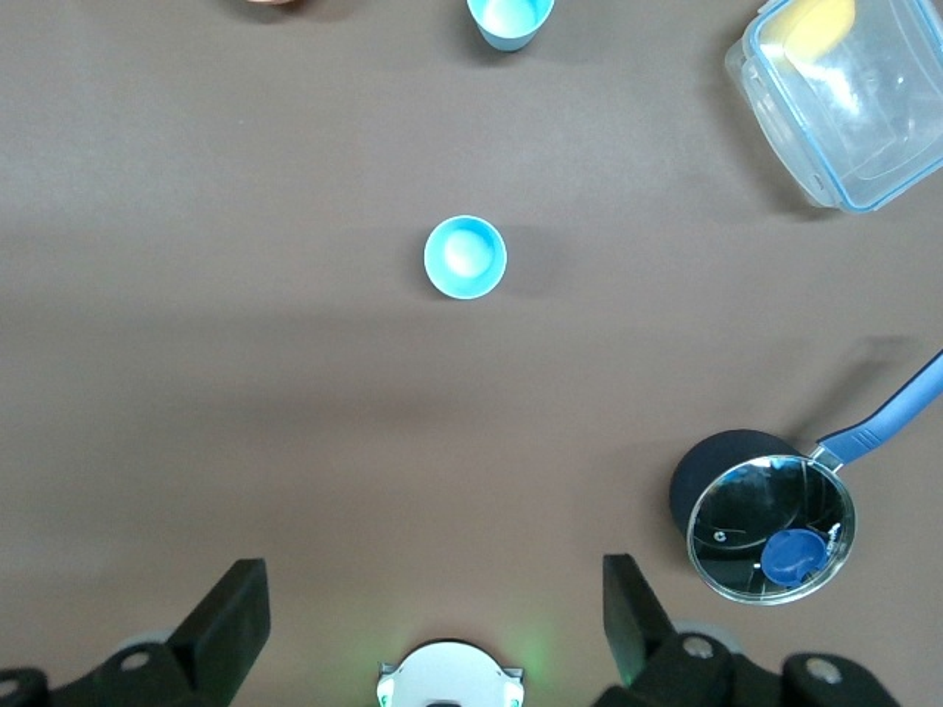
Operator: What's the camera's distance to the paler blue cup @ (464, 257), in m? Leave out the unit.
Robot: 0.592
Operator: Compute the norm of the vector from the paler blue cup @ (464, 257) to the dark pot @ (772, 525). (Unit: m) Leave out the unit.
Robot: 0.429
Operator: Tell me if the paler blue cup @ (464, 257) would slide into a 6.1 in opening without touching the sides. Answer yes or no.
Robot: Yes.
